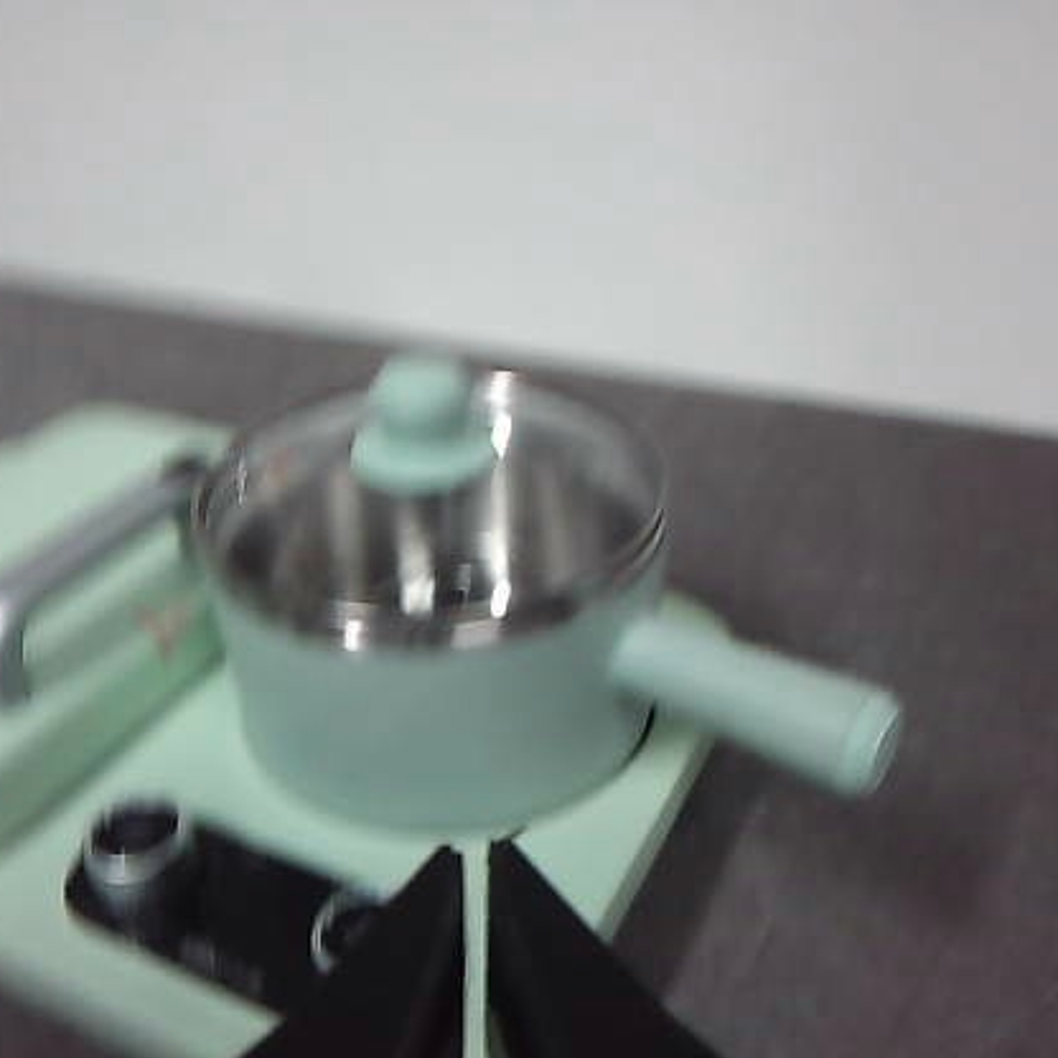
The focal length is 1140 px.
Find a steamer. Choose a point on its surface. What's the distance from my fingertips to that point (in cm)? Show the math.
Where the fingertips would meet: at (479, 881), depth ≈ 12.3 cm
Steamer: at (438, 690), depth ≈ 33.5 cm
Ahead = object depth − fingertip depth = 33.5 − 12.3 = 21.2 cm
Right of the fingertips ≈ -1.0 cm
Down from the fingertips ≈ -0.5 cm
Distance = √(ahead² + right² + down²) = √(21.2² + (-1.0)² + (-0.5)²) = 21.2 cm
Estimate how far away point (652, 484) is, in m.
0.379
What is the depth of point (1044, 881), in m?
0.418
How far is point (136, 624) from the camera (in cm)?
42.0
